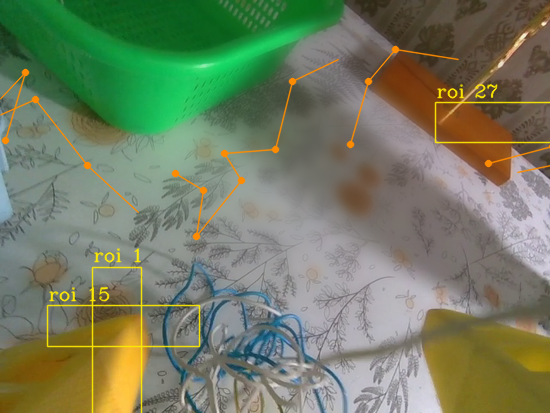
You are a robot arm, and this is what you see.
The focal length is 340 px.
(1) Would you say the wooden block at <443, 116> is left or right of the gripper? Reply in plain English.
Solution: From what I can see, right.
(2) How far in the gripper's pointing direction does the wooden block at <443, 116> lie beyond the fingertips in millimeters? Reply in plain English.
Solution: Still 376 mm.
